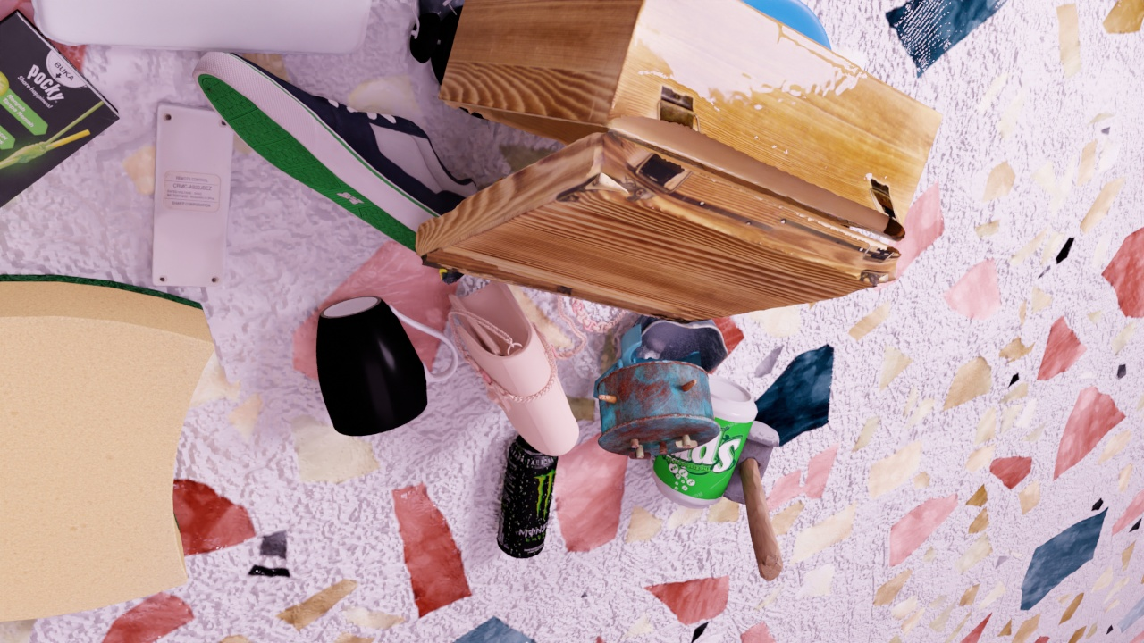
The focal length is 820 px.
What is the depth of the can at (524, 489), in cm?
87.1
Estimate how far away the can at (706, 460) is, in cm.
94.3
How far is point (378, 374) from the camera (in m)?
0.655
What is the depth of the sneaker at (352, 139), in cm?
61.5
